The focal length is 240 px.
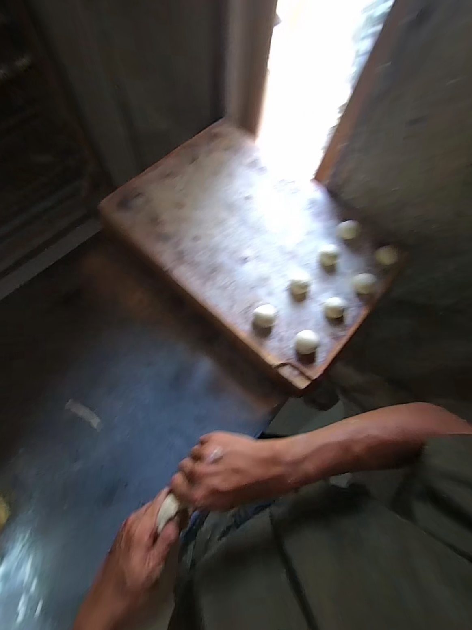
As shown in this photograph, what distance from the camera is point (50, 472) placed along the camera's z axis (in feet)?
1.492

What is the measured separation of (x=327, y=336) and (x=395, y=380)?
744mm

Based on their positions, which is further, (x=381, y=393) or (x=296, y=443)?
(x=381, y=393)

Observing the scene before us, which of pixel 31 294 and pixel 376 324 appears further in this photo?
pixel 376 324

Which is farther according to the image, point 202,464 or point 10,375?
point 10,375

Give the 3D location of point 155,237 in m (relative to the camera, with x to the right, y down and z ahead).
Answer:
(-0.181, -0.173, 0.546)

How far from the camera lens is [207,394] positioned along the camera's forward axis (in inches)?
21.03

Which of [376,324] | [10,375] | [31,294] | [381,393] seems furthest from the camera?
[381,393]

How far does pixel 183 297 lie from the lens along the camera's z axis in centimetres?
59.0

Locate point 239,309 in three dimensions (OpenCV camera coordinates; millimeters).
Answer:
(6, -11, 508)

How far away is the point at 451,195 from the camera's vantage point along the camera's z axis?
1.755 feet

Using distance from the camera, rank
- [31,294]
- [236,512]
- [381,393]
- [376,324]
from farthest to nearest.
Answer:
1. [381,393]
2. [376,324]
3. [31,294]
4. [236,512]

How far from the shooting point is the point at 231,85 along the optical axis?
0.632 meters

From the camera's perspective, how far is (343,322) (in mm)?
504

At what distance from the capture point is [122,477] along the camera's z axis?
1.481ft

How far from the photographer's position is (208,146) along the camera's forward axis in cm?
64.5

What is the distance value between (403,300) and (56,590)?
1.084 metres

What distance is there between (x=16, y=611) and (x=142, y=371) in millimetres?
424

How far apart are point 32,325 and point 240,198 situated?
623 mm

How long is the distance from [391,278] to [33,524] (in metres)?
0.861

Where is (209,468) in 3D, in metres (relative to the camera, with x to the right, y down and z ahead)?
(-0.031, 0.179, 0.285)

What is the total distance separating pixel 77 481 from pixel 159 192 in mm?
629

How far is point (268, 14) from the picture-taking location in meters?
0.536
